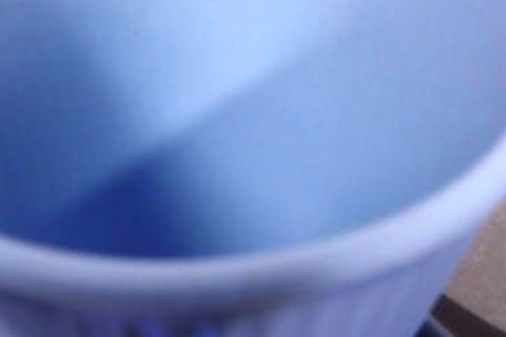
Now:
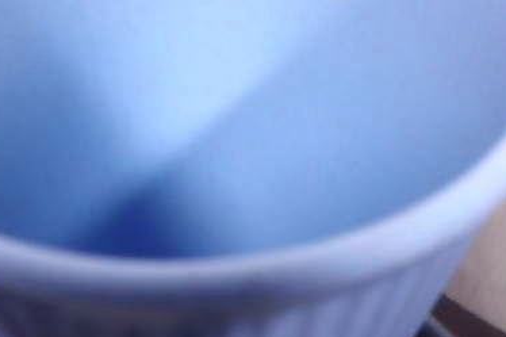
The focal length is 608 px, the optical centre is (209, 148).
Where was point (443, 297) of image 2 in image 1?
on the gripper
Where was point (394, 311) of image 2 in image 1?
on the gripper
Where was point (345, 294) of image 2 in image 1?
on the gripper
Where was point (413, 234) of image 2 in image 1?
on the gripper
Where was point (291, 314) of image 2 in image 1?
on the gripper
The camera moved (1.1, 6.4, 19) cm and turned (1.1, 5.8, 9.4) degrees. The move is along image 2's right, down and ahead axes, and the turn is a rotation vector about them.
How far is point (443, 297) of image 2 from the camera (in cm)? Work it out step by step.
Match in image 1: it moves with the camera, so can't triangulate
Estimated depth: about 10.1 cm
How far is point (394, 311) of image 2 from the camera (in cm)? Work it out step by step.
Match in image 1: it moves with the camera, so can't triangulate
Estimated depth: about 6.1 cm
